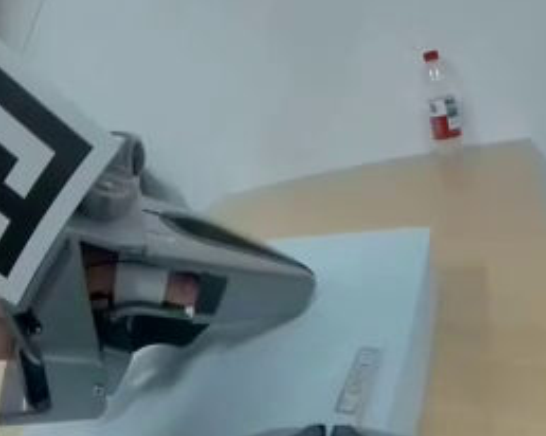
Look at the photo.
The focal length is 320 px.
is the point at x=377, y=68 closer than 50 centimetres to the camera no
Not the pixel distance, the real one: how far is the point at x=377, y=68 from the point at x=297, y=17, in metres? 0.263 metres
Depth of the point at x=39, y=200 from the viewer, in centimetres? 9.5 centimetres
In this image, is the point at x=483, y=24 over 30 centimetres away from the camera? yes
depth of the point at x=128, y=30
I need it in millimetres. 1195 millimetres
